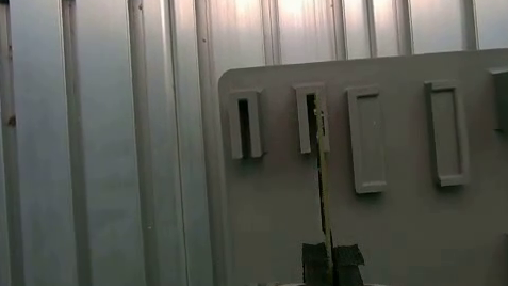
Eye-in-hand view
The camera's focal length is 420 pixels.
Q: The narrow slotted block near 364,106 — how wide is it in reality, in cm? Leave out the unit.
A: 1.9
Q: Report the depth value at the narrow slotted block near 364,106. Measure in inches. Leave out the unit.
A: 9.3
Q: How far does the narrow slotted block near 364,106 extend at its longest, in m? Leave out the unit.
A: 0.058
